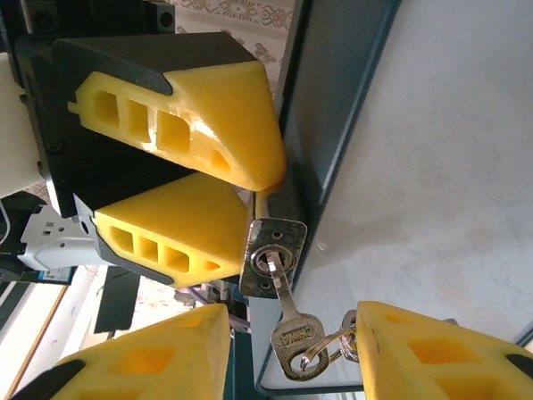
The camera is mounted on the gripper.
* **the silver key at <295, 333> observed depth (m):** 0.09
